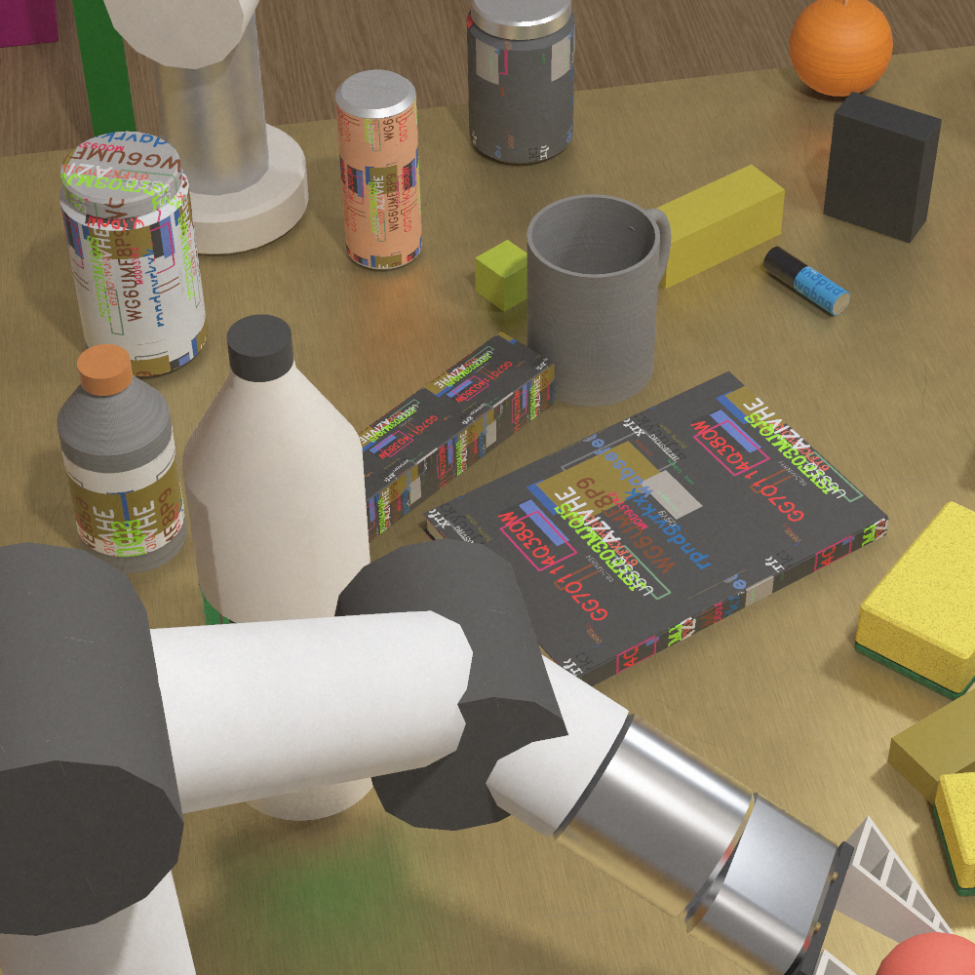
Looking through the camera, the block at (721,221) is about 1.57 m away.
Comparing the spot at (817,32) with the sponge at (927,607), the object at greater depth is the spot at (817,32).
The box at (450,426) appears at a camera distance of 1.43 m.
In this image, the depth of the spot at (675,915) is roughly 0.97 m.
The spot at (344,68) sits 3.40 m from the camera.
